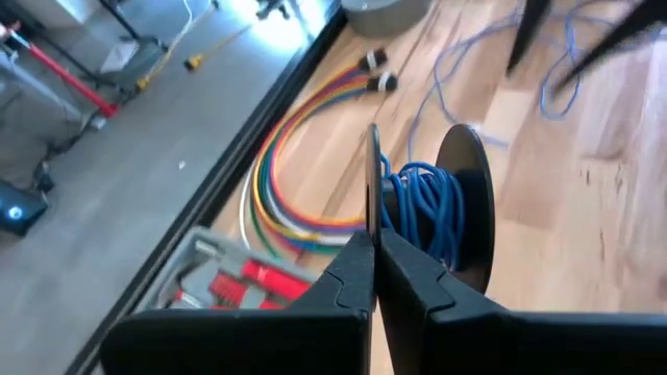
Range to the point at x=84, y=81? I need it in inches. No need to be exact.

110 inches.

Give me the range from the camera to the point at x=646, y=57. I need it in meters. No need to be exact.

0.35 meters.

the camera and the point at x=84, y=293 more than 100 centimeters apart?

Yes.

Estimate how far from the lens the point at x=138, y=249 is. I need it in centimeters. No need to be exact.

163 centimeters.

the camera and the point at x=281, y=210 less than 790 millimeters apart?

Yes.

